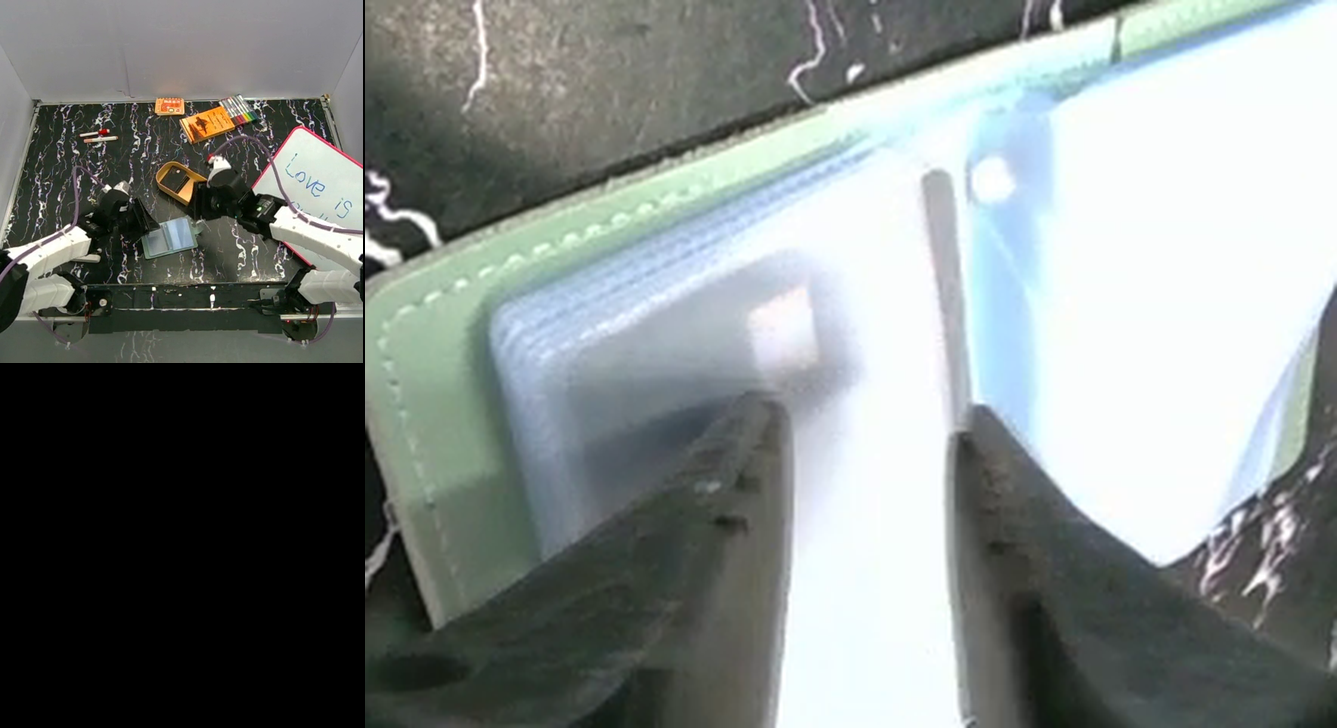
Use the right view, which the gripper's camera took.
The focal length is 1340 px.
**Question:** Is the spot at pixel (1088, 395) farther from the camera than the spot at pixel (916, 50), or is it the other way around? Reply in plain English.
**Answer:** That would be the spot at pixel (1088, 395).

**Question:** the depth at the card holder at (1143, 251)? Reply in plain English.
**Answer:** Roughly 0.182 m.

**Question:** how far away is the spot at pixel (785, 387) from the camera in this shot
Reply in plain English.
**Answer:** 0.153 m.

